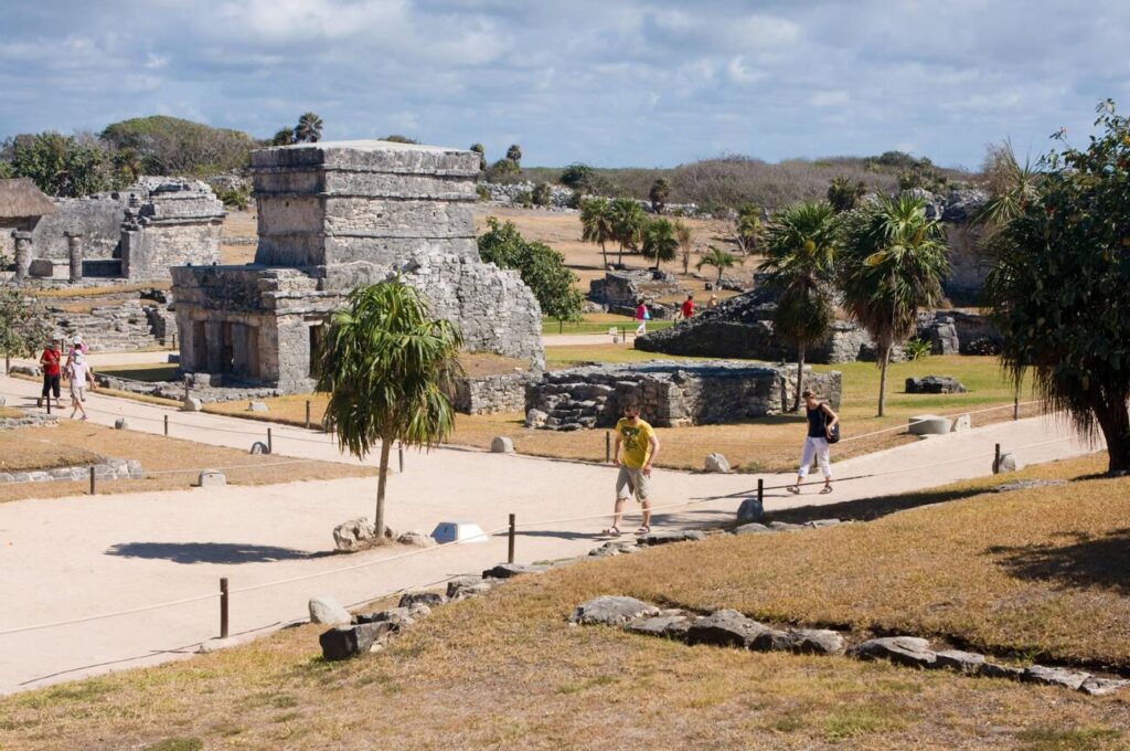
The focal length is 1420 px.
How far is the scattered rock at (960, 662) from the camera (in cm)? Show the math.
Edges: (935, 655), (985, 664)
Physical span ≈ 37.2 cm
Span in the image = √((985 − 935)² + (664 − 655)²) = 51 px
Distance = focal length × physical span ÷ span in the image = 1420 × 37.2 ÷ 51 = 1035.8 cm
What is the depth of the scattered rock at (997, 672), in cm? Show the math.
Edges: (979, 668), (1022, 673)
Physical span ≈ 31.0 cm
Span in the image = √((1022 − 979)² + (673 − 668)²) = 43 px
Distance = focal length × physical span ÷ span in the image = 1420 × 31.0 ÷ 43 = 1023.7 cm
